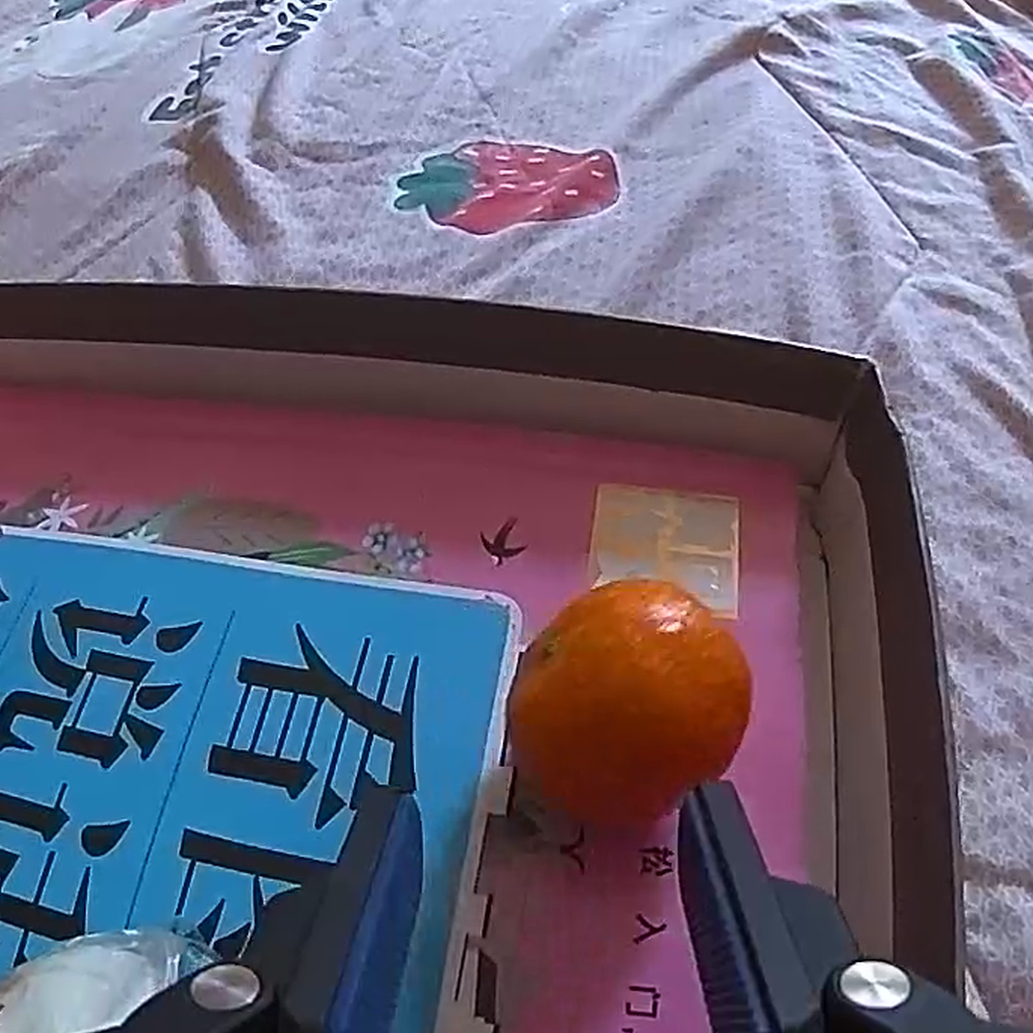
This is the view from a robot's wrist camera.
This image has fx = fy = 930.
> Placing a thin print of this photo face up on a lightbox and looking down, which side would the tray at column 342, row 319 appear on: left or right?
Left
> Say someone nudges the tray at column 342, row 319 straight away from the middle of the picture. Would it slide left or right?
Left
